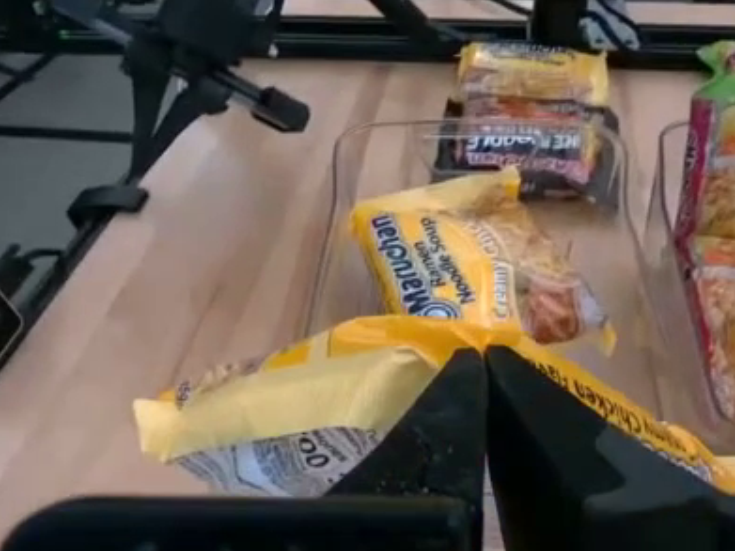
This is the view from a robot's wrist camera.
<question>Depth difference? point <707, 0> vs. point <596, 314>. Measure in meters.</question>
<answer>2.276 meters</answer>
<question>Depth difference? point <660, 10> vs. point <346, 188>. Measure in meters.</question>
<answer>0.201 meters</answer>
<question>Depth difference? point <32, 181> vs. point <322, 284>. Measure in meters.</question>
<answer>1.567 meters</answer>
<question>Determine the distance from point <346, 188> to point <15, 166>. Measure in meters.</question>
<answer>1.942 meters</answer>
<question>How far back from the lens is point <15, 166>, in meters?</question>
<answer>2.060 meters</answer>
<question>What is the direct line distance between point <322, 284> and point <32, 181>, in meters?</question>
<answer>1.892 meters</answer>
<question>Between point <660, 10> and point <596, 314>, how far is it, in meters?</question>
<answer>0.569 meters</answer>
